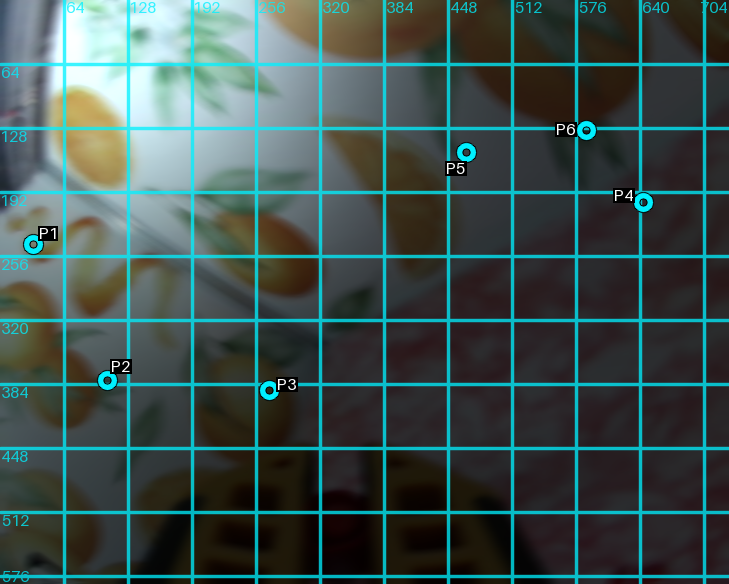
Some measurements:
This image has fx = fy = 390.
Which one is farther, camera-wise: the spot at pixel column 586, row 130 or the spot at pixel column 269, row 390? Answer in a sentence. I think the spot at pixel column 269, row 390.
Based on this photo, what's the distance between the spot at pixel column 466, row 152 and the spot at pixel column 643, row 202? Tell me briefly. Approximately 26.9cm.
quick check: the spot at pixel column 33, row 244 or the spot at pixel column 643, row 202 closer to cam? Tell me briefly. the spot at pixel column 643, row 202
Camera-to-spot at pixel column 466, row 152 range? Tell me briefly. About 50.3cm from the camera.
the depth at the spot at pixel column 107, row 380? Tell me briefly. Maybe 69.0cm.
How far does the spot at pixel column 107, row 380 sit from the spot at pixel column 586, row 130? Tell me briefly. Roughly 99.3cm in a straight line.
